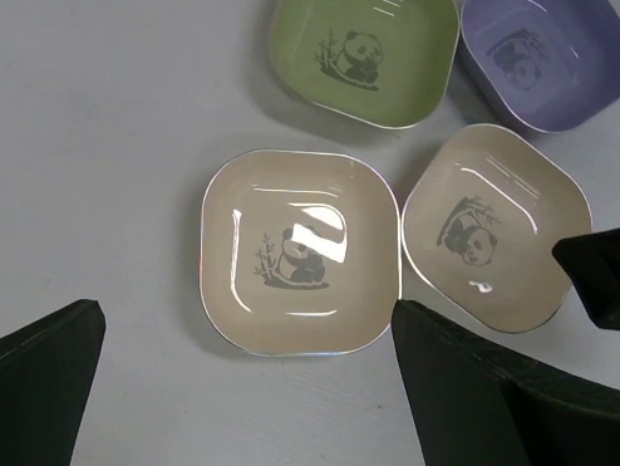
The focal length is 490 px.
Q: is the cream panda-printed plate near (301,243) left of the jaws
Write 1 for yes and 0 for no.
A: 0
Q: aligned with the green plate near (365,24) within 50 millimeters? Write 1 for yes and 0 for no.
A: 0
Q: For alignment with the lavender plate near (550,54), what lateral step should the arm take? (in millimeters)
A: right by 261
Q: From the fingertips, how far forward (along the gripper axis) is the lavender plate near (550,54)? (in millimeters) Just the number.
A: 329
